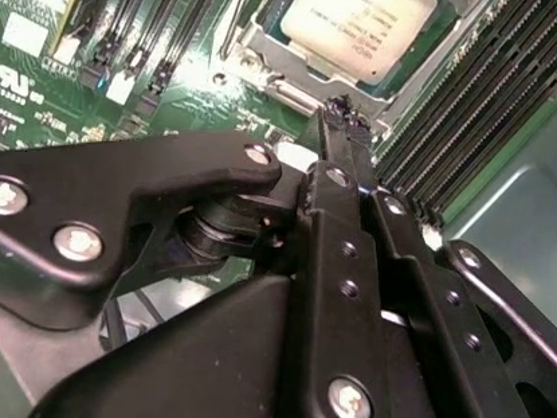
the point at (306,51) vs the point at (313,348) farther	the point at (306,51)
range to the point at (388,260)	0.11 m
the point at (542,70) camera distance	0.19 m
